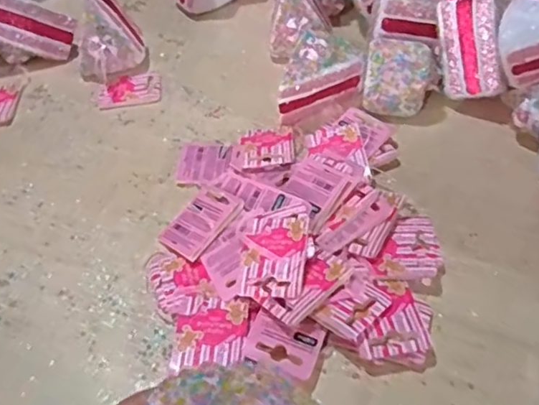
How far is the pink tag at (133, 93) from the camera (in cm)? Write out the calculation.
Edge pixels: (97, 97), (161, 86)
True size ≈ 6.5 cm
Size in the image = sqrt((161 - 97)^2 + (97 - 86)^2) = 65 px
Focal length ≈ 570 px
Depth = focal length * true size / size in the image = 570 * 6.5 / 65 = 57.0 cm
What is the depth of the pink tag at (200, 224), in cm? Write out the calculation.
Edge pixels: (227, 193), (173, 253)
True size ≈ 6.1 cm
Size in the image = sqrt((227 - 173)^2 + (253 - 193)^2) = 81 px
Depth = focal length * true size / size in the image = 570 * 6.1 / 81 = 42.9 cm
